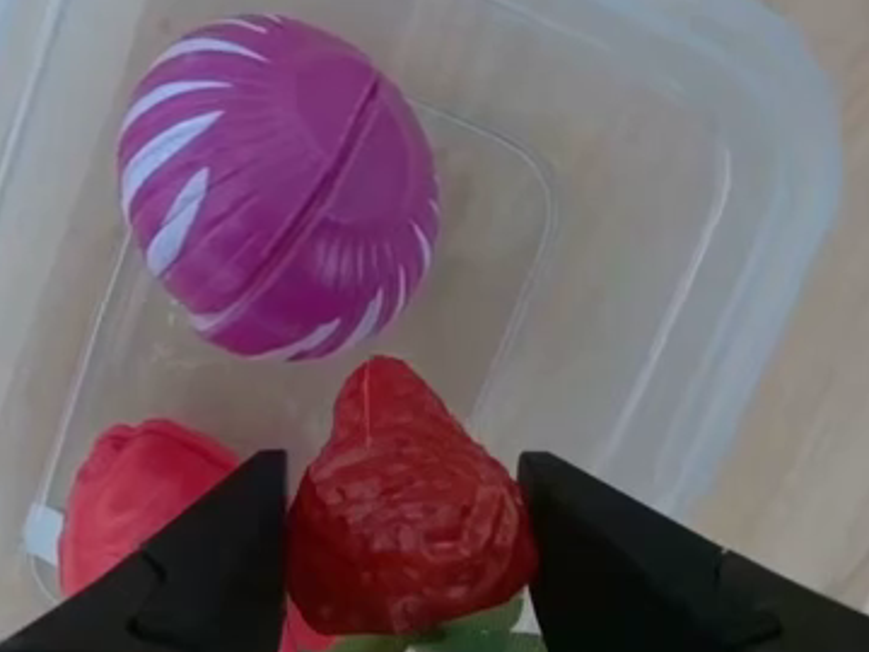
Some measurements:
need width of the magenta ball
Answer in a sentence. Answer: A gripper closing on the magenta ball needs an opening of about 48 mm.
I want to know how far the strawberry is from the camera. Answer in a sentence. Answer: The image puts the strawberry at a depth of 89 mm.
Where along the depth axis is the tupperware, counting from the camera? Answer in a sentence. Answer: The distance from the camera to the tupperware is 157 mm.
